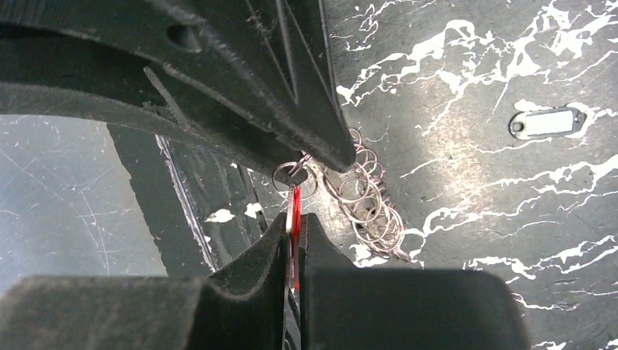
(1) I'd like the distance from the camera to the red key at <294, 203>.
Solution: 0.130 metres
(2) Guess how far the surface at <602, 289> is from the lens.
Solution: 0.263 metres
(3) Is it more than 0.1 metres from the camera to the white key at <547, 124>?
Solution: Yes
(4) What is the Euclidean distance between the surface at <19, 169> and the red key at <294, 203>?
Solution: 0.407 metres
